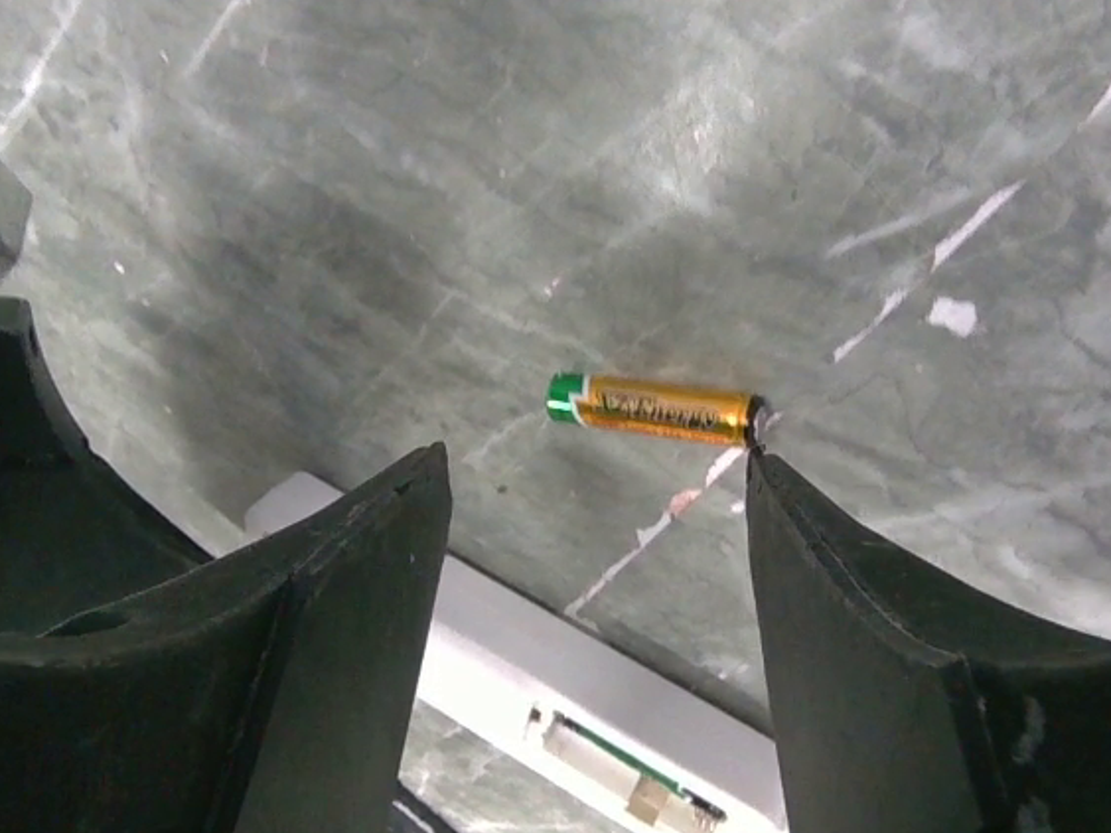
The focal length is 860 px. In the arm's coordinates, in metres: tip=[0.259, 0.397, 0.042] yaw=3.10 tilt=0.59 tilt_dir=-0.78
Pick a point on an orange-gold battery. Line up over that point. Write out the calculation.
Orange-gold battery: pixel (689, 413)
Spot straight below the gripper: (643, 414)
Gap right in the picture ≈ 0.009 m
Gap up in the picture ≈ 0.002 m
Picture right, in the arm's axes = (cos(yaw), sin(yaw)) = (cos(3.10), sin(3.10)) = (-0.999, 0.042)
Picture up, in the arm's axes = (-sin(yaw), cos(yaw)) = (-0.042, -0.999)
Move = gap right * picture right + gap up * picture up = 0.009 * (-0.999, 0.042) + 0.002 * (-0.042, -0.999) = (-0.009, -0.002) m
New position = tip + move = (0.259, 0.397) + (-0.009, -0.002) = (0.250, 0.395) m
Distance to move = sqrt((-0.009)^2 + (-0.002)^2) = 0.009 m
Already lined up (within 0.02 m)? 0.009 < 0.02, so yes
